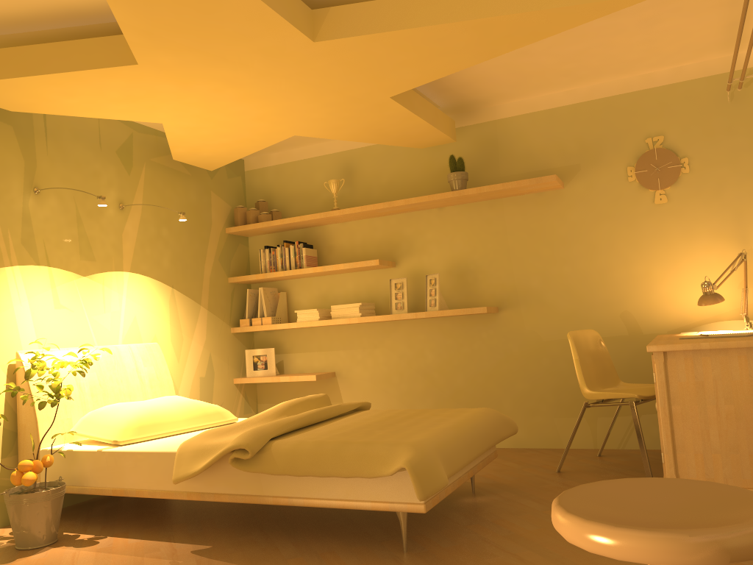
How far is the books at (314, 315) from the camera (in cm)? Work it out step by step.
Opposite edges: (297, 315), (331, 315)
Actual span ~ 26.0 cm
Apparent span = 331 - 297 = 34 px
Focal length ~ 650 px
Depth = focal length * actual span / apparent span = 650 * 26.0 / 34 = 497.1 cm
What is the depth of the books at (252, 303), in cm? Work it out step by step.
Opposite edges: (253, 289), (250, 318)
Actual span ~ 24.2 cm
Apparent span = sqrt((253 - 250)**2 + (318 - 289)**2) = 29 px
Depth = focal length * actual span / apparent span = 650 * 24.2 / 29 = 542.4 cm
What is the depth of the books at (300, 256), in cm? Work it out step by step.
Opposite edges: (301, 241), (299, 268)
Actual span ~ 21.1 cm
Apparent span = sqrt((301 - 299)**2 + (268 - 241)**2) = 27 px
Depth = focal length * actual span / apparent span = 650 * 21.1 / 27 = 508.0 cm
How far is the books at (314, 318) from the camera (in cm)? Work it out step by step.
Opposite edges: (296, 320), (331, 318)
Actual span ~ 26.6 cm
Apparent span = sqrt((331 - 296)**2 + (320 - 318)**2) = 35 px
Depth = focal length * actual span / apparent span = 650 * 26.6 / 35 = 494.0 cm
